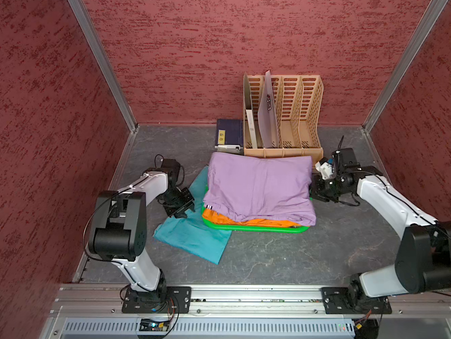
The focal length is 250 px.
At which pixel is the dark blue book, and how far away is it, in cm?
(228, 131), 120.1 cm
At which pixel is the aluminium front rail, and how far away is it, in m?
(427, 319), 0.775 m
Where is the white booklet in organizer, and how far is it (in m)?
(251, 127), 0.924 m
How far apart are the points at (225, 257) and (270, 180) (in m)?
0.308
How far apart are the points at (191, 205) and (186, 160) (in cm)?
29.1
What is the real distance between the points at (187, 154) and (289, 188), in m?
0.499
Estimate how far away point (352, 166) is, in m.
0.705
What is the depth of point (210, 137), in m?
1.182
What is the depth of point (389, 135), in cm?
111.1
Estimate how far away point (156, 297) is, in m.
0.654
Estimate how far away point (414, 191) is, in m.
0.947
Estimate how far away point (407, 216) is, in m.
0.484
